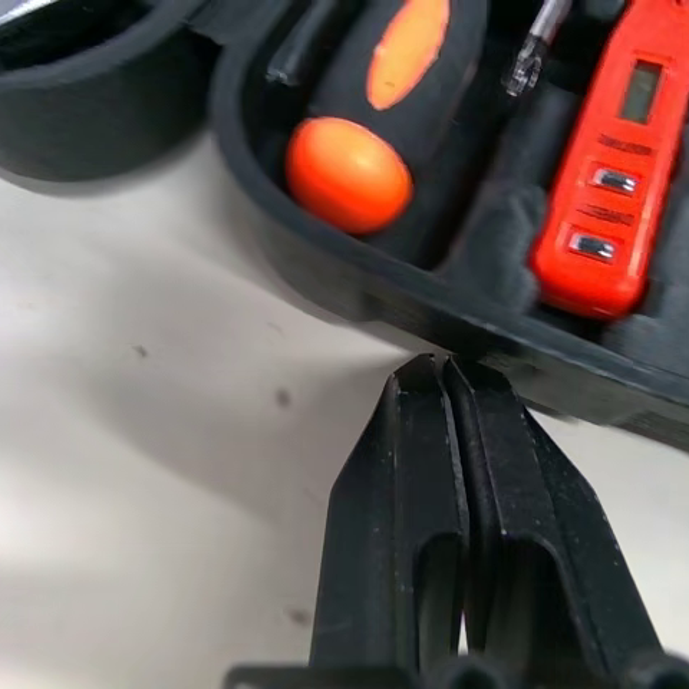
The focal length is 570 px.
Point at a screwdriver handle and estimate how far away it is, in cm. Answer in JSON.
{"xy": [365, 129], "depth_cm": 9.0}
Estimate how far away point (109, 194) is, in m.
0.108
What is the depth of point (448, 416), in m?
0.078
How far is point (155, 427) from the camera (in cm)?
9.5
